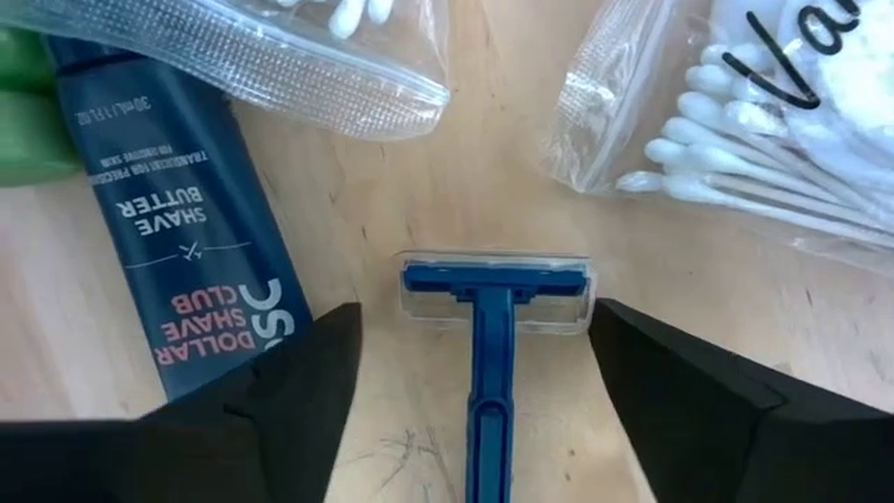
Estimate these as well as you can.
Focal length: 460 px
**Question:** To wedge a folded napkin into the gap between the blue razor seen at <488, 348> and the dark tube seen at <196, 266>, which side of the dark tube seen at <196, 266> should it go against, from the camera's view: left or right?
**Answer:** right

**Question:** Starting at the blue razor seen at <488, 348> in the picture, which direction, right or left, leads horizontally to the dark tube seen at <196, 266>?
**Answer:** left

